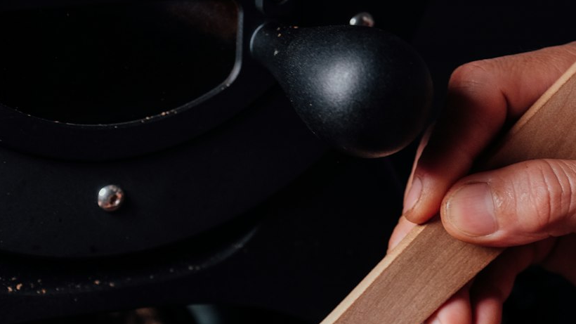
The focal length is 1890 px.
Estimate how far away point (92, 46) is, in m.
0.810
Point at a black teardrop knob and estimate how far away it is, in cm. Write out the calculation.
Location: (350, 84)
Edge pixels: (253, 36), (426, 122)
Size in pixels = √((426 − 253)² + (122 − 36)²) = 193 px
Actual size ≈ 7.2 cm
Distance from the camera = focal length × actual size ÷ size in pixels = 1890 × 7.2 ÷ 193 = 70.5 cm
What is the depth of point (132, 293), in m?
0.860
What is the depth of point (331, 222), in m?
0.905
